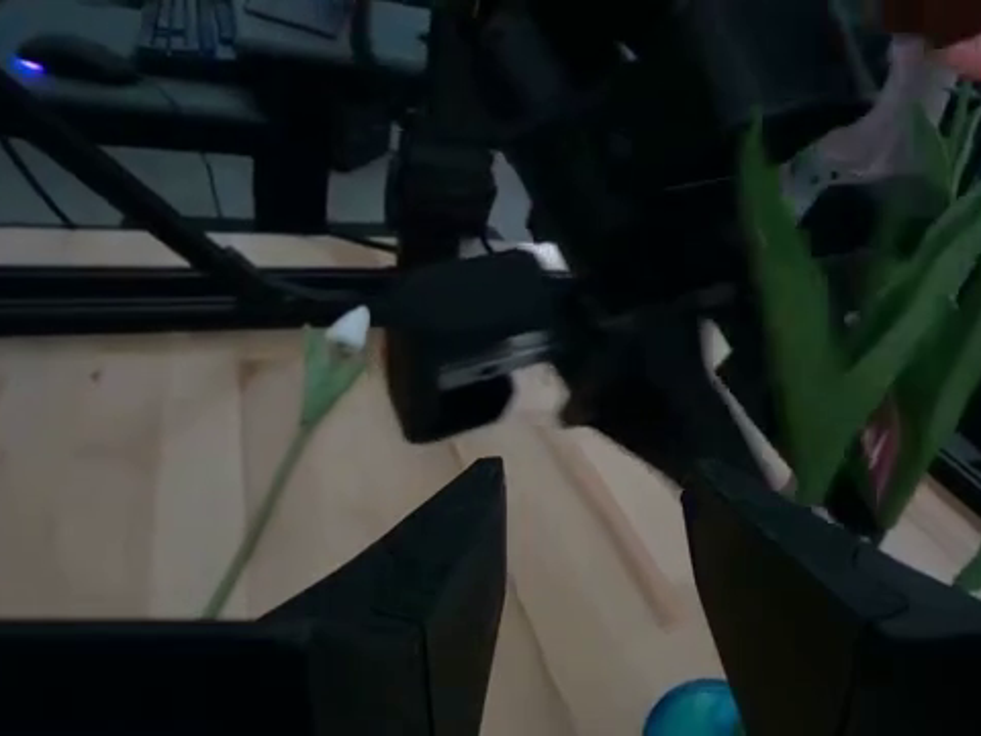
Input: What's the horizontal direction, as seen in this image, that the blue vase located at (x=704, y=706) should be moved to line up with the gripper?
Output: left
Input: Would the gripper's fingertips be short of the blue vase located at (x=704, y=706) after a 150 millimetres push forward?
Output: no
